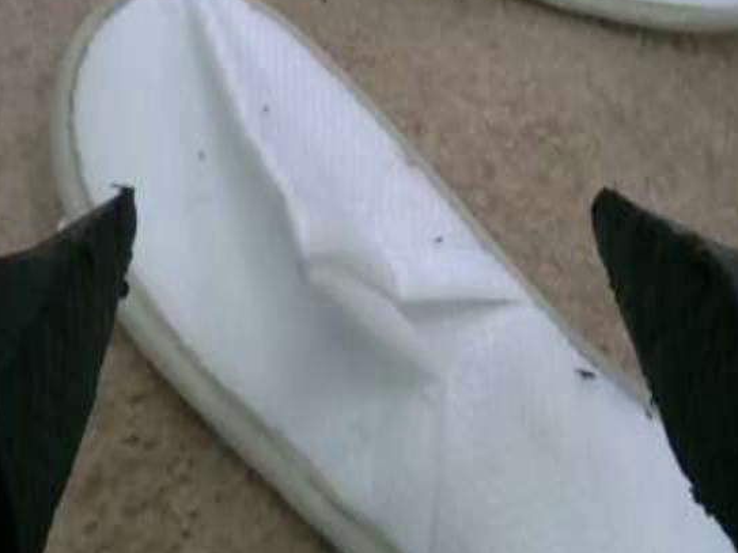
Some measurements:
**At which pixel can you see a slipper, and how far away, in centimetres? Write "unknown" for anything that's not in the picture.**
<366, 341>, 16.6 cm

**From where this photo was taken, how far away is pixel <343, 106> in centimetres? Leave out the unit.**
20.1

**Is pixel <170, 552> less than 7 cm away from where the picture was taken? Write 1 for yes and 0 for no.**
0

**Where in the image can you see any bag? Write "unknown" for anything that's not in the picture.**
unknown

